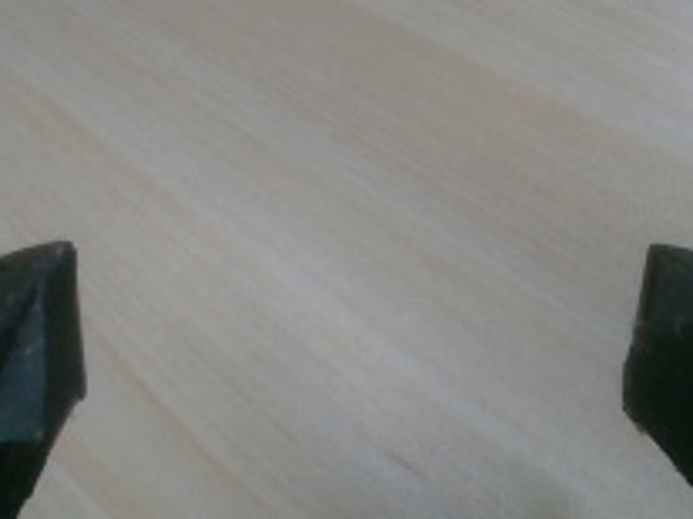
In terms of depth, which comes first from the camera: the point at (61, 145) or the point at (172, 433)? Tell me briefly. The point at (172, 433) is the nearer one.
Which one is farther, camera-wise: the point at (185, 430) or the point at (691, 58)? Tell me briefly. The point at (691, 58) is deeper.
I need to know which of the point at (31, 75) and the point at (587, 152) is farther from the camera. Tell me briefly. The point at (31, 75), by depth.
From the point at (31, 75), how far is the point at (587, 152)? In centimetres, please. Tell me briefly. Approximately 15.3 centimeters.
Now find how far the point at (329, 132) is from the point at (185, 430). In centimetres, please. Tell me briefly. It comes to 8.2 centimeters.
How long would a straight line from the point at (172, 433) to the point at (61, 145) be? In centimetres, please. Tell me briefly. I get 8.9 centimeters.
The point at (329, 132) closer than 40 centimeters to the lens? Yes
